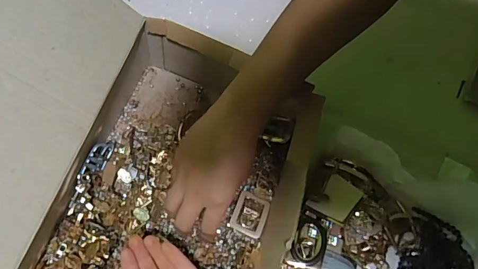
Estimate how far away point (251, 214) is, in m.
0.42
